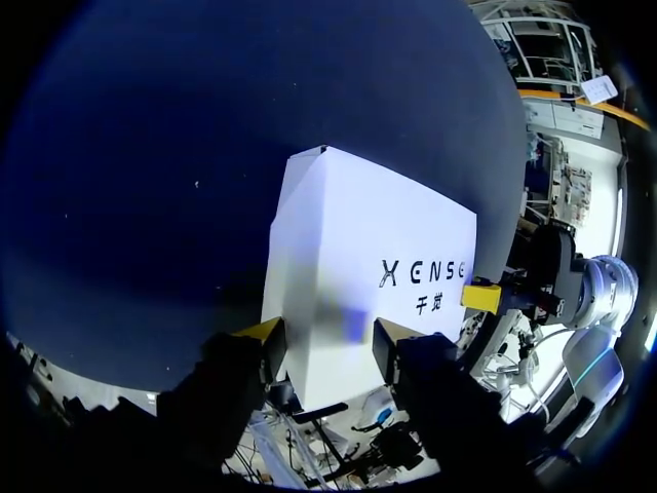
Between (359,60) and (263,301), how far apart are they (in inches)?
7.72

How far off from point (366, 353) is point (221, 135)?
0.152 m

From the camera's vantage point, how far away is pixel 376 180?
10.9 cm

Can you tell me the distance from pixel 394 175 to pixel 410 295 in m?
0.075

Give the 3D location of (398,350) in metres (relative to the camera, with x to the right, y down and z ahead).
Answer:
(0.026, 0.042, 0.072)

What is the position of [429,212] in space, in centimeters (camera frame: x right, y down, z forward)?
(6.8, -2.0, 13.7)

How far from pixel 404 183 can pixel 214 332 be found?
6.41 inches

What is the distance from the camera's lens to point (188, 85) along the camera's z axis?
7.9cm

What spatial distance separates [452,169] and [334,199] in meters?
0.189

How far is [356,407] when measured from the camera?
1.911 m

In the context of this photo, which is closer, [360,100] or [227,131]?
[227,131]

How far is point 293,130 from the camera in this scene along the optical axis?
0.396ft

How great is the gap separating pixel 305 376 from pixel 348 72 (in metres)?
0.201

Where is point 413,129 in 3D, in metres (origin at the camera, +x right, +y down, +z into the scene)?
(0.075, -0.100, 0.167)

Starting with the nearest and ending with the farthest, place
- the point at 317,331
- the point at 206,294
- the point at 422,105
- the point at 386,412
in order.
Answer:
the point at 317,331, the point at 206,294, the point at 422,105, the point at 386,412

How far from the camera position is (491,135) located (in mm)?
256

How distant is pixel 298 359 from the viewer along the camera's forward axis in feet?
0.346

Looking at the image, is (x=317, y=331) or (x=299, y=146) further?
(x=299, y=146)

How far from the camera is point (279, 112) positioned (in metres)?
0.113

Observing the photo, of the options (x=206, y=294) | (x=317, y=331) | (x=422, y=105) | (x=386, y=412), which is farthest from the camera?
(x=386, y=412)

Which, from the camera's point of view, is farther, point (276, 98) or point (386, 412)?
point (386, 412)

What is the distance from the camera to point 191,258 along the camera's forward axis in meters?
0.111

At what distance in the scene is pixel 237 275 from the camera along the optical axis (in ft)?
0.425
